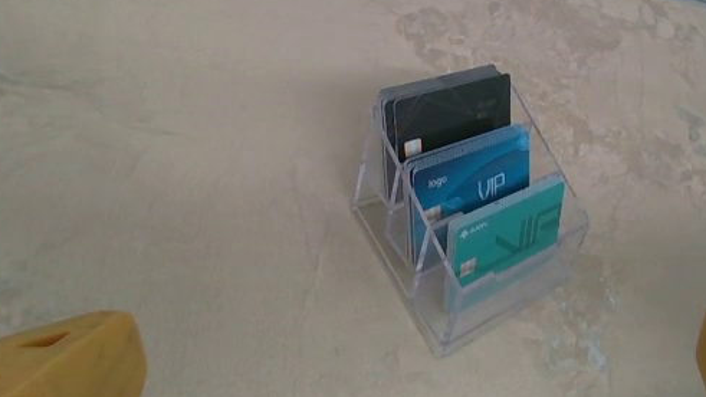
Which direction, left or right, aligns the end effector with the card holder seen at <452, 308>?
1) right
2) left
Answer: 1
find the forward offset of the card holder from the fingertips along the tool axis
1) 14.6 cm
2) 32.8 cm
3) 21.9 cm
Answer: 1
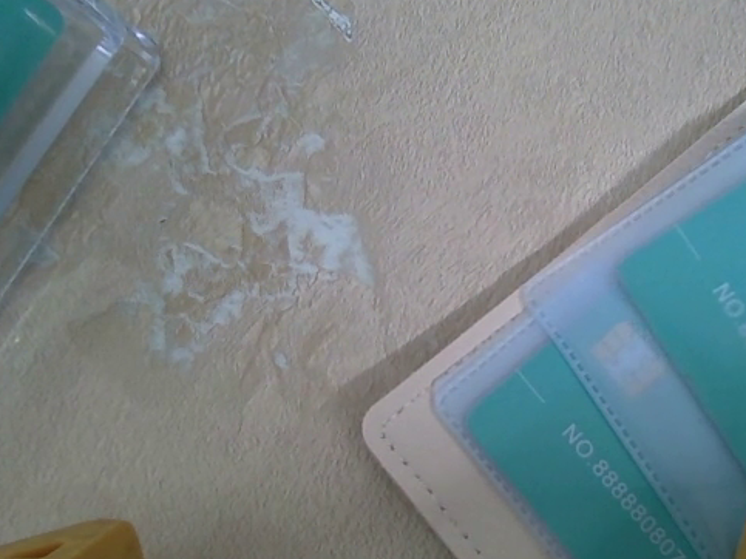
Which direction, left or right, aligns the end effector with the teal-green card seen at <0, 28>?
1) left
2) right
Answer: 1
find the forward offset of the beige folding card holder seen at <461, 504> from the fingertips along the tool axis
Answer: 0.9 cm
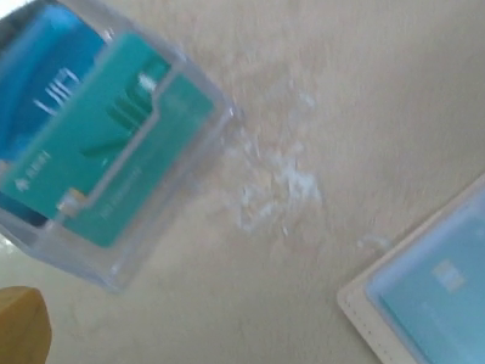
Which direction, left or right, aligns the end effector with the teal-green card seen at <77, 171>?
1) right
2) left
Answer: 2
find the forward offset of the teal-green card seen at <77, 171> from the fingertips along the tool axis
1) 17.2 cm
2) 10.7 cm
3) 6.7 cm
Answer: 2
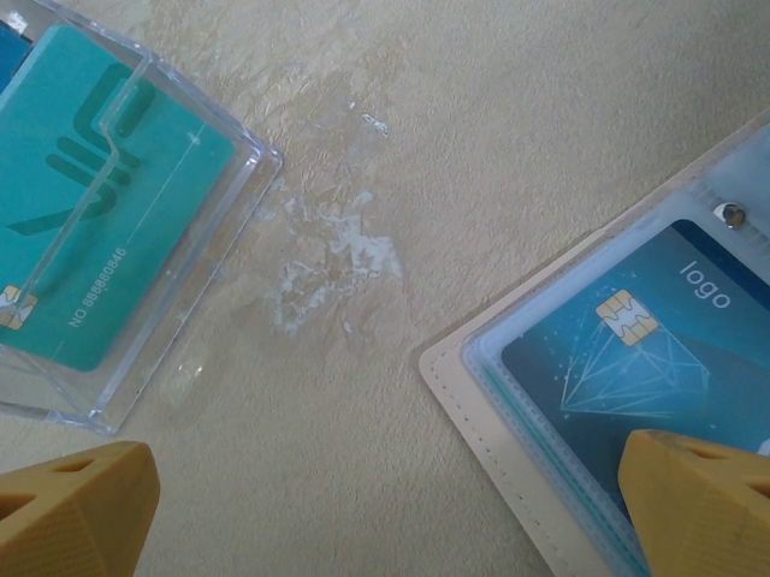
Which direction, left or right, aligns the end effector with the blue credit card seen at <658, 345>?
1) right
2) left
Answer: 1
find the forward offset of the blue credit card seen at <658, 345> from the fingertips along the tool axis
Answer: 1.7 cm
